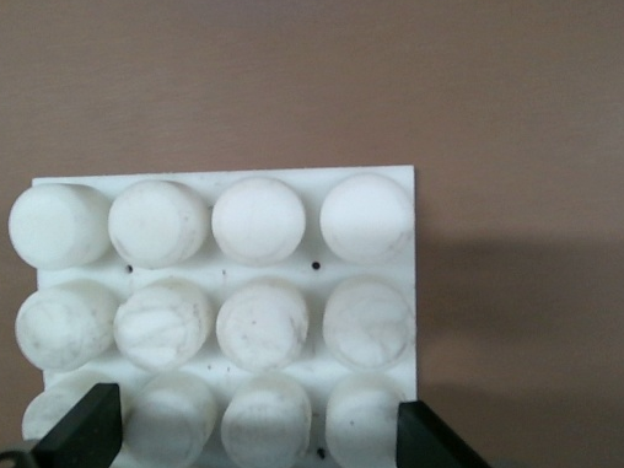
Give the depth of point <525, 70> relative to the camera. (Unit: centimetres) Roughly 15.1 centimeters.
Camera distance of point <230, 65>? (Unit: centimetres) It's about 15.6 centimeters away.
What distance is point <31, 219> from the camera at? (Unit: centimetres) Its depth is about 13.5 centimeters.
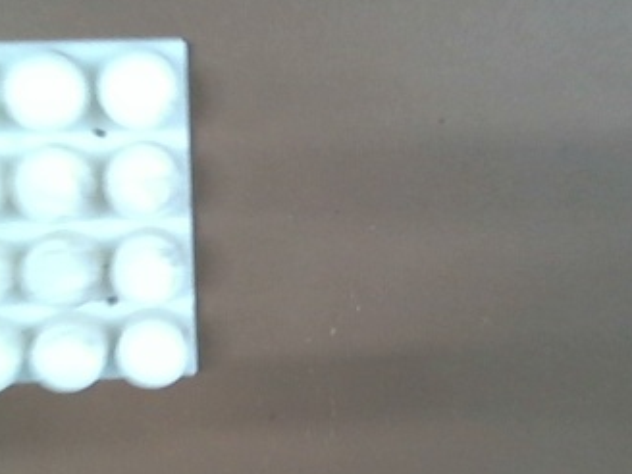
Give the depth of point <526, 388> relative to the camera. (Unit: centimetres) Roughly 32.3 centimeters.
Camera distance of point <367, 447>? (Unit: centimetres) It's about 31.7 centimeters away.
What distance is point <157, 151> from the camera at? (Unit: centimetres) Its depth is about 26.1 centimeters.
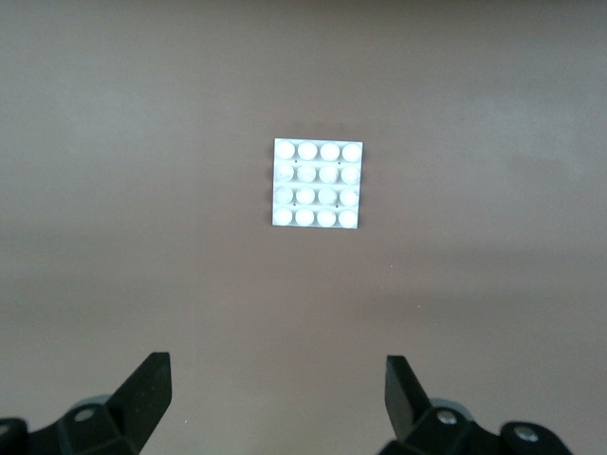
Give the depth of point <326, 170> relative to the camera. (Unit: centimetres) Roughly 52.6 centimeters.
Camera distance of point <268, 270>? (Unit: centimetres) It's about 56.3 centimeters away.
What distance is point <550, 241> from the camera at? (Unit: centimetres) Its depth is about 55.6 centimeters.
